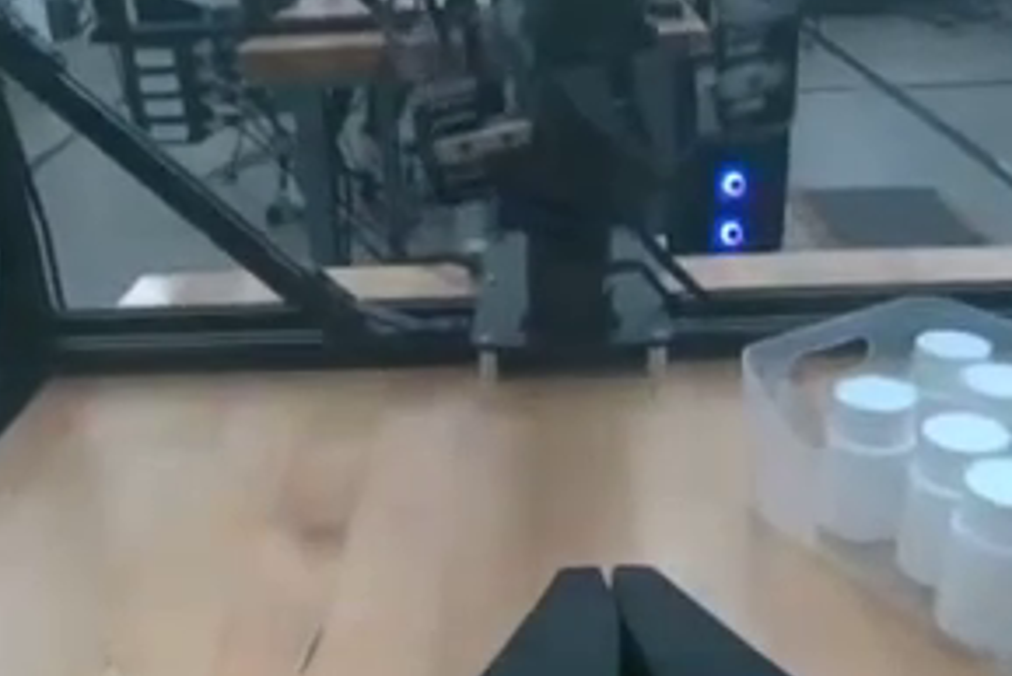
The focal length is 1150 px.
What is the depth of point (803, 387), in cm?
66.0
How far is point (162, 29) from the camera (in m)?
2.006
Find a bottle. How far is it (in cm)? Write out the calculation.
Pixel: (961, 436)
Edges: (897, 559), (976, 415)
Size in the image = sqrt((976 - 897)^2 + (559 - 415)^2) = 164 px
Actual size ≈ 7.0 cm
Distance from the camera = focal length * actual size / size in the image = 1150 * 7.0 / 164 = 49.1 cm
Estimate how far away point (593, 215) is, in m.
0.704
